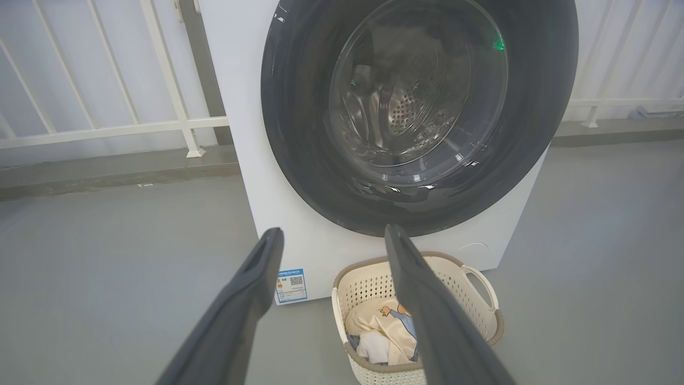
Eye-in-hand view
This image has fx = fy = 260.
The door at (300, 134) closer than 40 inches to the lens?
Yes
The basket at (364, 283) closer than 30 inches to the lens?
Yes
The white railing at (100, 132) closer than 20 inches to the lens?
No
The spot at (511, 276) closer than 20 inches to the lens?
No
